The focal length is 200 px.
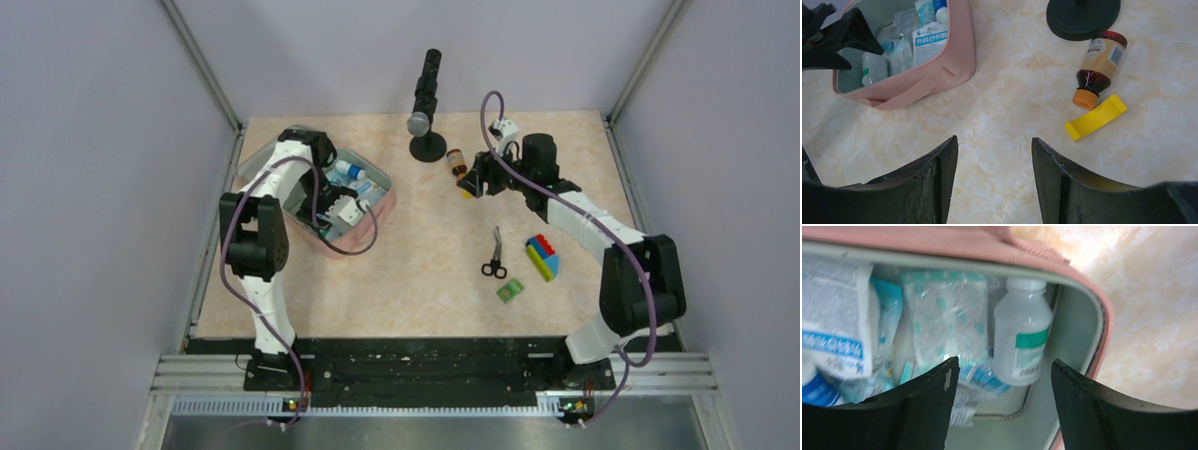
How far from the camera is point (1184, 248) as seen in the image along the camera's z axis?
0.17 m

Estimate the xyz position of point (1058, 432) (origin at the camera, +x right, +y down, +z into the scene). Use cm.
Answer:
(4.8, 8.2, 17.3)

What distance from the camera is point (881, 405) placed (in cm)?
6.4

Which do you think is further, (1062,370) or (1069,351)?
(1069,351)

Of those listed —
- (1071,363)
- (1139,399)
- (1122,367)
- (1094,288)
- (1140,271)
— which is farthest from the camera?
(1139,399)

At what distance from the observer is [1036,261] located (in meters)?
0.09

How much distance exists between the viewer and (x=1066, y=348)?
0.16 m

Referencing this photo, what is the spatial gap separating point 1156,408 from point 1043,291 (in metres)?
0.10

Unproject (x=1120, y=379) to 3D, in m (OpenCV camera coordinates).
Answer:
(0.151, 0.054, 0.258)

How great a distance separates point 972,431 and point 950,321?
149mm

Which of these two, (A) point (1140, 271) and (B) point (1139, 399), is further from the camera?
(B) point (1139, 399)

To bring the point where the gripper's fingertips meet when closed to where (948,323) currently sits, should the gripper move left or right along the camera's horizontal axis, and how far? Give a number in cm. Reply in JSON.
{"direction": "left", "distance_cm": 4.7}

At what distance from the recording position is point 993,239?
0.11 meters

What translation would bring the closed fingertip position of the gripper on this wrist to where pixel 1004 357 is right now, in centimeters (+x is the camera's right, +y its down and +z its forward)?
(0.1, -0.3, 1.8)

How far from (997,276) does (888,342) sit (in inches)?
4.29

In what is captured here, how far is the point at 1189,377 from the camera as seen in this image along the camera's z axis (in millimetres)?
262

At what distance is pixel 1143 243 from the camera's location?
0.551 ft

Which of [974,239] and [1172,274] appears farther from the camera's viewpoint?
[1172,274]

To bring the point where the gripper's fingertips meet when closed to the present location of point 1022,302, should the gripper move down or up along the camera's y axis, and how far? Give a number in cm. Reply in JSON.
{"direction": "up", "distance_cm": 4.5}

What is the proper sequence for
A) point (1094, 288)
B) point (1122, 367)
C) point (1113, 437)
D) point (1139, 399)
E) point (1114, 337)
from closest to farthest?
point (1113, 437)
point (1094, 288)
point (1114, 337)
point (1122, 367)
point (1139, 399)

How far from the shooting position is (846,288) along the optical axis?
0.429 feet

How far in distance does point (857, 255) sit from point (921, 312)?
0.08 meters

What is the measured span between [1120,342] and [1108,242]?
0.11 m

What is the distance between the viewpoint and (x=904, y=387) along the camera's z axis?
90 millimetres

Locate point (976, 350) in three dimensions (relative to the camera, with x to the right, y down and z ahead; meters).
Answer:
(-0.025, 0.012, 0.188)

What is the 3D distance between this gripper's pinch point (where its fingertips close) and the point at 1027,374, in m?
0.03

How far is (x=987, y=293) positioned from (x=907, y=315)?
0.07 m
